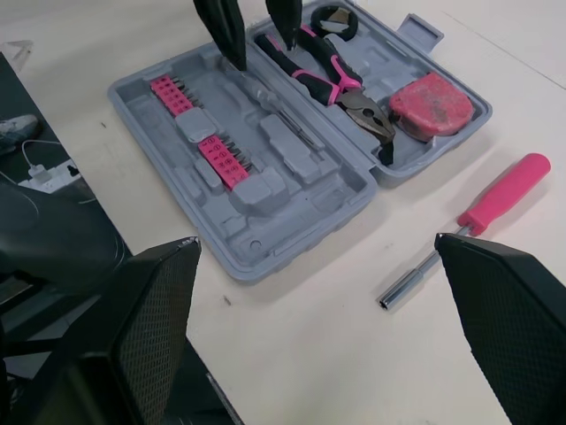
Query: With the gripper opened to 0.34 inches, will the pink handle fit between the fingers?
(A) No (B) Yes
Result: (A)
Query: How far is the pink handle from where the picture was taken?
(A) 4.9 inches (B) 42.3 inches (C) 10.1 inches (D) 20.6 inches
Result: (C)
